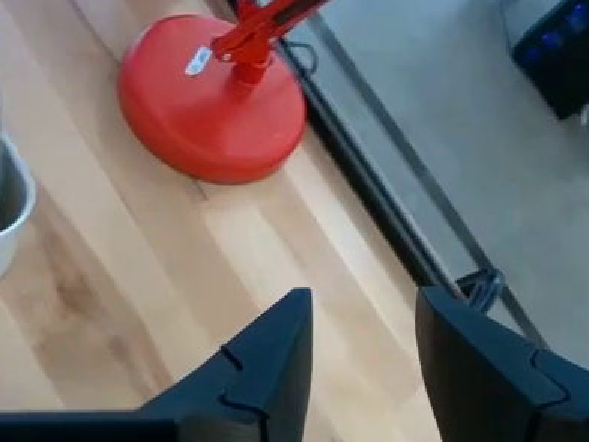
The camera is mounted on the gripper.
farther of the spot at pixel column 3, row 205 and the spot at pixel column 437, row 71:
the spot at pixel column 437, row 71
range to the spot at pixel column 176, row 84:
36.5 cm
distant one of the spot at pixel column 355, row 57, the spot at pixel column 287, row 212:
the spot at pixel column 355, row 57
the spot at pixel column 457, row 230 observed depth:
173.4 cm
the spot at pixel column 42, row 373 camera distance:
27.7 cm
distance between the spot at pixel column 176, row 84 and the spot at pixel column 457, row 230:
153.3 cm
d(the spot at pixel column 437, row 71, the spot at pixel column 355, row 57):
44.9 cm
